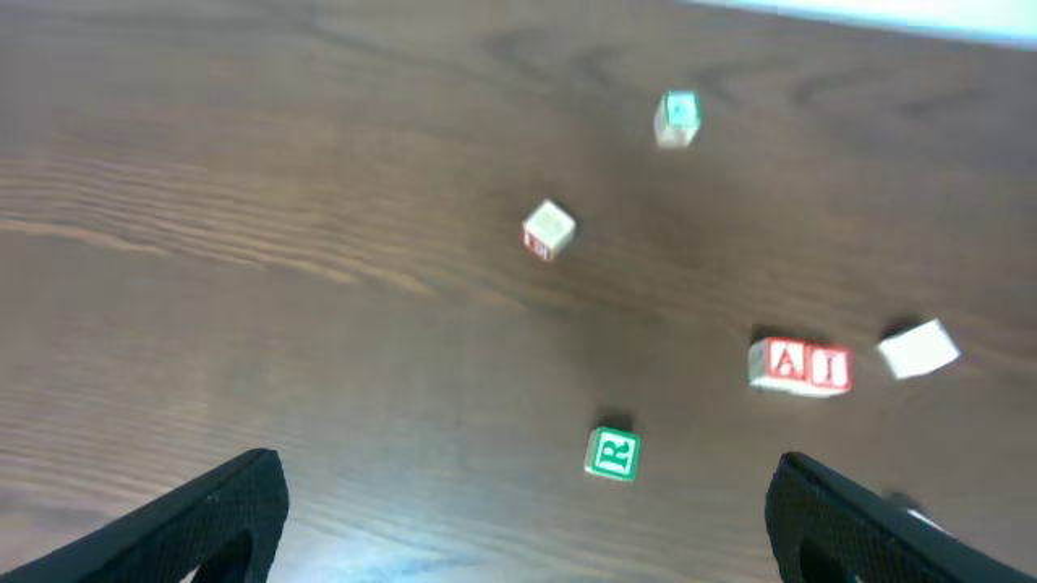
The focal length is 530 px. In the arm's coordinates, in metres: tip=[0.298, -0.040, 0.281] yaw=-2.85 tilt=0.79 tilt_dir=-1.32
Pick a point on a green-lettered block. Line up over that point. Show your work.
Green-lettered block: pixel (613, 447)
Where the gripper would land: (498, 474)
Error right in the picture ≈ 0.076 m
Error up in the picture ≈ 0.018 m
Picture right, in the arm's axes = (cos(yaw), sin(yaw)) = (cos(-2.85), sin(-2.85)) = (-0.958, -0.287)
Picture up, in the arm's axes = (-sin(yaw), cos(yaw)) = (0.287, -0.958)
Move = error right * picture right + error up * picture up = 0.076 * (-0.958, -0.287) + 0.018 * (0.287, -0.958) = (-0.068, -0.039) m
Target = tip + move = (0.298, -0.040) + (-0.068, -0.039) = (0.230, -0.079) m
Length of the move = sqrt((-0.068)^2 + (-0.039)^2) = 0.078 m
Lined up before moving (within 0.02 m)? 0.078 >= 0.02, so no
